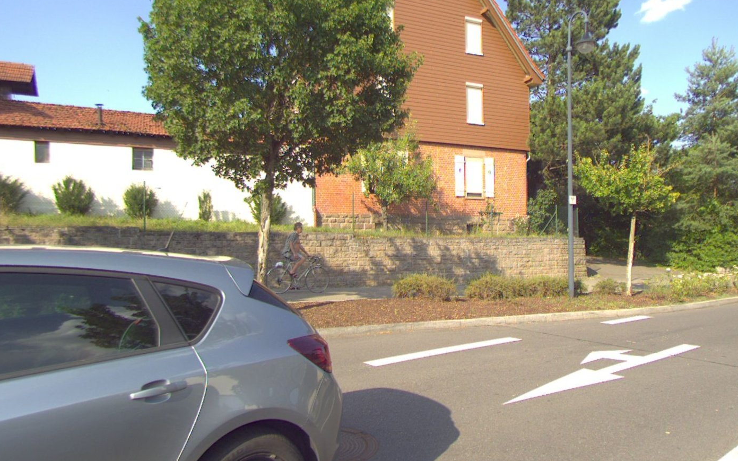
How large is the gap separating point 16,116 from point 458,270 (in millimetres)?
15296

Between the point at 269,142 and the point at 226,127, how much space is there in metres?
1.33

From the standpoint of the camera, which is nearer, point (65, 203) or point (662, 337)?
point (662, 337)

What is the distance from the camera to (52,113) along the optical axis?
18401 millimetres

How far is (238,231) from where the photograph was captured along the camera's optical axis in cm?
1570

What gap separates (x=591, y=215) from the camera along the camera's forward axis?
113 ft

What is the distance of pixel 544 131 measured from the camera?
23.3 m

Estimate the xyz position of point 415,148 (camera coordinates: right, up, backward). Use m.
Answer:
(1.69, 2.86, -19.24)

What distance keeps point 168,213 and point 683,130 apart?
2650cm

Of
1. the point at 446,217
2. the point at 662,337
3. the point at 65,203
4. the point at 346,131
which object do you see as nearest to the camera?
the point at 662,337

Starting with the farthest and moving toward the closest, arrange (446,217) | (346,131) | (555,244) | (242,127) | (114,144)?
(446,217) → (555,244) → (114,144) → (346,131) → (242,127)

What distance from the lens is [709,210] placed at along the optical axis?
85.9 ft

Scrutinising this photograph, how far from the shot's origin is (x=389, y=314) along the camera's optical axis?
9538 mm

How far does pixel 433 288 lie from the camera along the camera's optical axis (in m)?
11.7

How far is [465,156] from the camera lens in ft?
74.1

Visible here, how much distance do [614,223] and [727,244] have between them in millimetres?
8263

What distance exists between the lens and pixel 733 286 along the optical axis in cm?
1668

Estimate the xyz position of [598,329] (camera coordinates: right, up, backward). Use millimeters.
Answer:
(4117, -1707, -9310)

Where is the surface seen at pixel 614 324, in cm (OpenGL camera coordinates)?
(462, -171, -979)

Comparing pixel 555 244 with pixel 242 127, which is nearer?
pixel 242 127

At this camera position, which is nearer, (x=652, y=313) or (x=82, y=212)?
(x=652, y=313)

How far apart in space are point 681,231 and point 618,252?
543cm

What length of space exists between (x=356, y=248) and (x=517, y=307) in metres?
7.27
